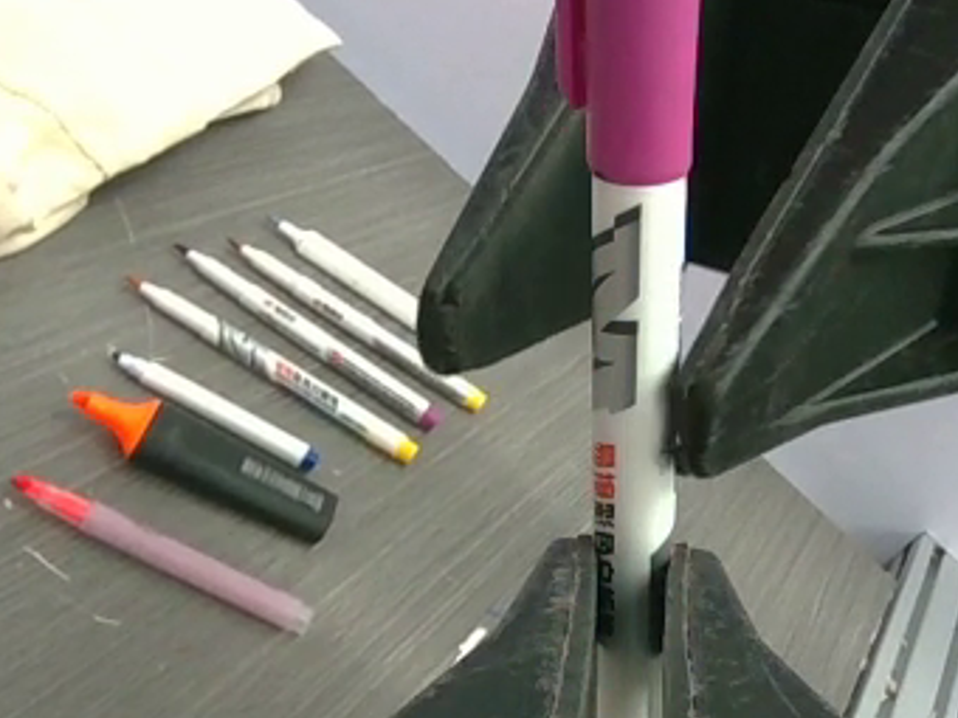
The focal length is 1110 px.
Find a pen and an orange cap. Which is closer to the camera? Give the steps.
Pen: pixel (215, 330), depth ≈ 45.1 cm
Orange cap: pixel (125, 420), depth ≈ 38.6 cm
Depths: 38.6 < 45.1
Closer to the camera: orange cap
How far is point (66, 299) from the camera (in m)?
0.424
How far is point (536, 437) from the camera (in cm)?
54.2
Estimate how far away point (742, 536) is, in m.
0.592
